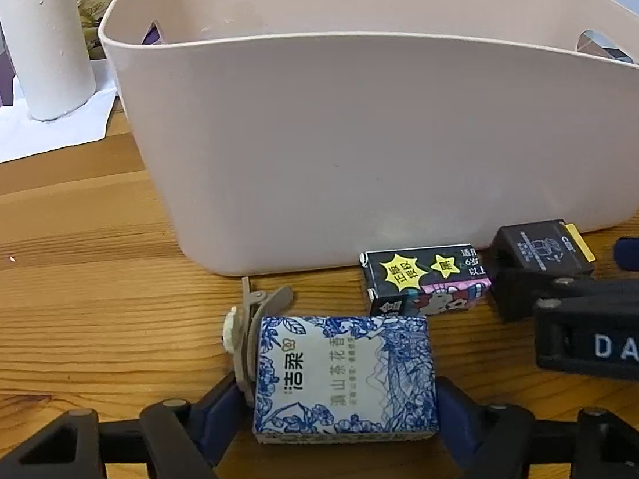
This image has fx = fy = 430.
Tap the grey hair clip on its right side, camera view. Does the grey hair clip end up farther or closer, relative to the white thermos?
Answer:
closer
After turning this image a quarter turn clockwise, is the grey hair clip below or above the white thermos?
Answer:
below
